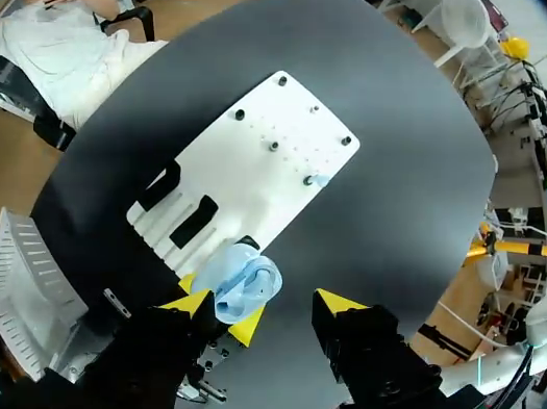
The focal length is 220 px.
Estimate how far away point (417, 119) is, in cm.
30.8
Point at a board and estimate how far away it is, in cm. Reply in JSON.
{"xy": [253, 164], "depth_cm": 26.5}
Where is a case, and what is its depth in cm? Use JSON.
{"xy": [242, 282], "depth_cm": 12.5}
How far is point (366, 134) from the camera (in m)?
0.29
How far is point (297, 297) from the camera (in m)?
0.28
